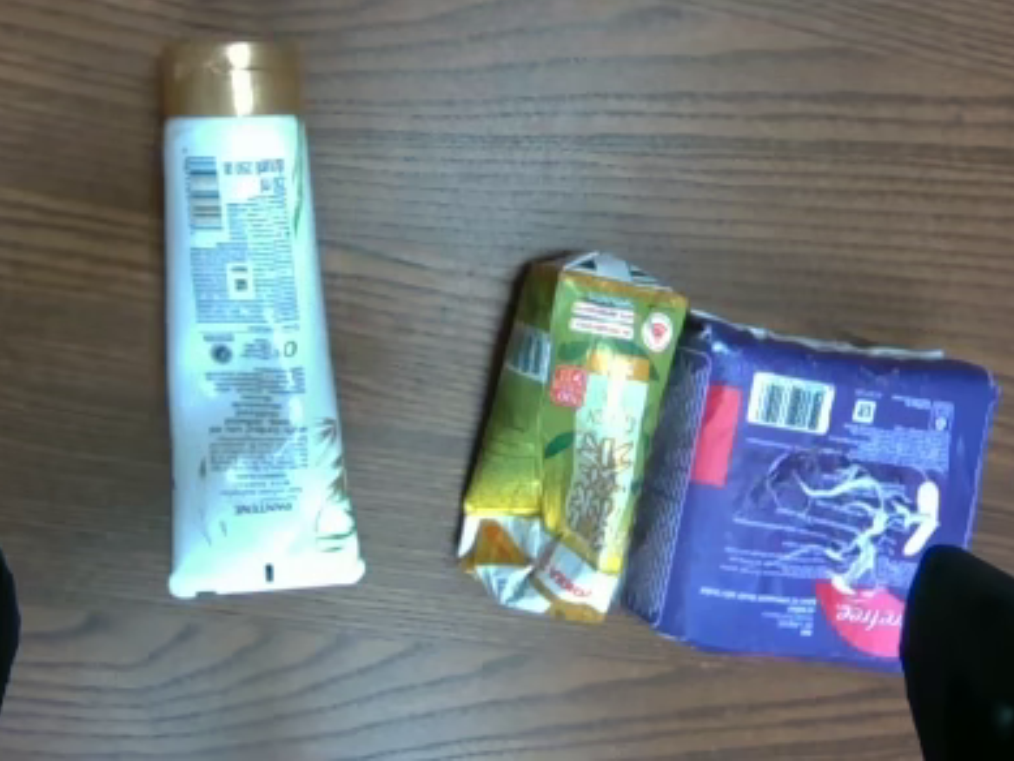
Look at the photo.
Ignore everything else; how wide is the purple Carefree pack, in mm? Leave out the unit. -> 131
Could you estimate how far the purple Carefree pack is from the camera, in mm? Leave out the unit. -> 316
